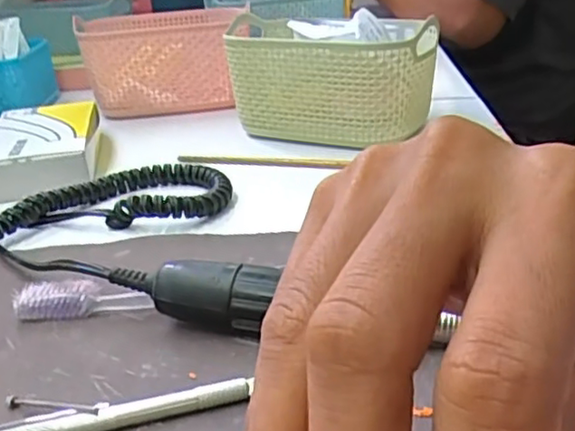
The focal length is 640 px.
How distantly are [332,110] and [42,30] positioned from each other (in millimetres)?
485

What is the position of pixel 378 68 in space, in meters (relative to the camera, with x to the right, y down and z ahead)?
(0.064, -0.104, 0.455)

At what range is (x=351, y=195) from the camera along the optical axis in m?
0.142

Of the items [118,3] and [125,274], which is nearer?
[125,274]

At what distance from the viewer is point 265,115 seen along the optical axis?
520mm

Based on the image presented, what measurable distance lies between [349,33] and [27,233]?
30.3cm

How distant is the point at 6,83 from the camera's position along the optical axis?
0.620 meters

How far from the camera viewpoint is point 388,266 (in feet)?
0.364

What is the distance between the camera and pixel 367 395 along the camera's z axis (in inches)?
4.06

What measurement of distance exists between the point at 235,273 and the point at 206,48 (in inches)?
14.64

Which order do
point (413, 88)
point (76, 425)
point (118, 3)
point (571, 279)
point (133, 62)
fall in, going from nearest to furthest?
point (571, 279) → point (76, 425) → point (413, 88) → point (133, 62) → point (118, 3)

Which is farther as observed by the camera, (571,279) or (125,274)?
(125,274)

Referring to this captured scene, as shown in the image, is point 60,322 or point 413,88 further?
point 413,88

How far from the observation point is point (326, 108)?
49.1cm

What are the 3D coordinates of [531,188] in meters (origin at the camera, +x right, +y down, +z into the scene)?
(0.045, -0.005, 0.118)

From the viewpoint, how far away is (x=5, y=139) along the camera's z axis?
52.0cm

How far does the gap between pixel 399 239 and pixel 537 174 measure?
0.097ft

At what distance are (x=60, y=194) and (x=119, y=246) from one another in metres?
0.080

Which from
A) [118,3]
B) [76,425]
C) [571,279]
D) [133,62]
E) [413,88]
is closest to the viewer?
[571,279]

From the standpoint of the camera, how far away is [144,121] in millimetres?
620

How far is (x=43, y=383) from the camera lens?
0.863 feet

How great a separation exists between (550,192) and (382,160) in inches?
1.62

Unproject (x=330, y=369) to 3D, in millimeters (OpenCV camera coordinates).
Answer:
(7, 25, 106)
